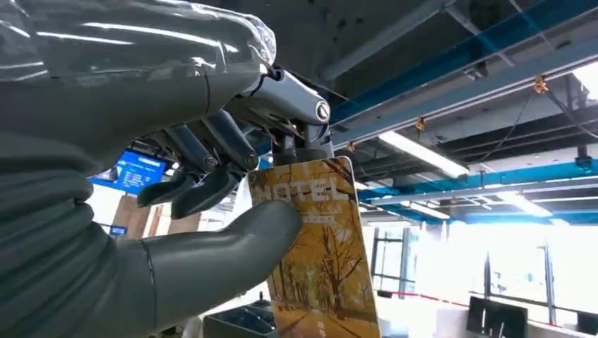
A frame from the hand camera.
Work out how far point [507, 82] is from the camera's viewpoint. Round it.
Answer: 2.1 metres
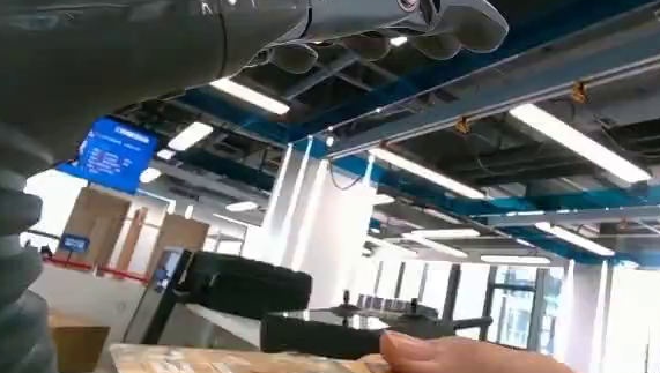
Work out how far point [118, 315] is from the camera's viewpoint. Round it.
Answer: 1.5 metres
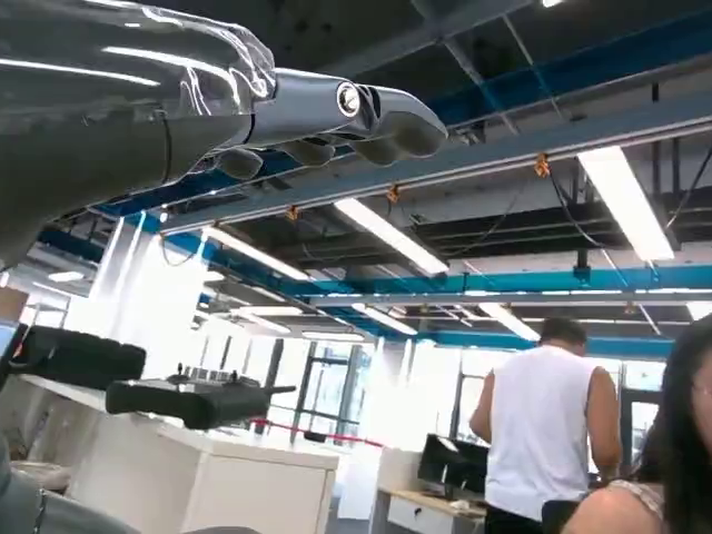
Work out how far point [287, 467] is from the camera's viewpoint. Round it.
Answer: 0.6 metres
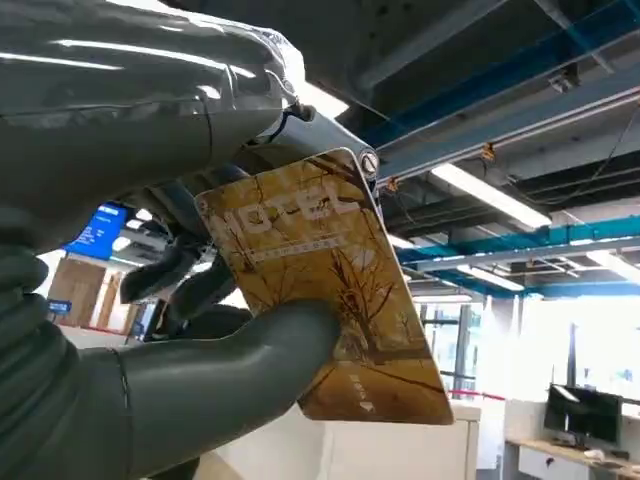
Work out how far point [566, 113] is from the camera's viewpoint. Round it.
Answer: 2.3 metres
